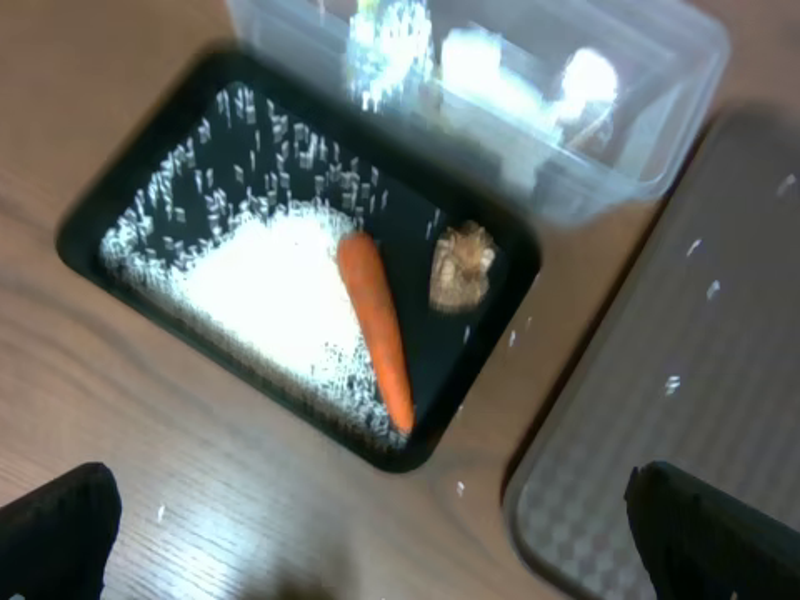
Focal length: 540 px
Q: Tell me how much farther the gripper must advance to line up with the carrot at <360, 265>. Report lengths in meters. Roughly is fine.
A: 0.26 m.
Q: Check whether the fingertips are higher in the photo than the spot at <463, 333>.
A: No.
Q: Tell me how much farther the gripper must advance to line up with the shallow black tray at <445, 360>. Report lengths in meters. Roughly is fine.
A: 0.25 m.
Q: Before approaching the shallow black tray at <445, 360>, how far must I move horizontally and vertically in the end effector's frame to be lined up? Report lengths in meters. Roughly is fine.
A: Right: 0.05 m, then down: 0.13 m.
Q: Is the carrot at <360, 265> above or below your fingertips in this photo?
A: Above.
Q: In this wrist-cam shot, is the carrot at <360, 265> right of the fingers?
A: No.
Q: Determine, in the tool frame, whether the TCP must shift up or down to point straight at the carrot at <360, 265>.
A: Down.
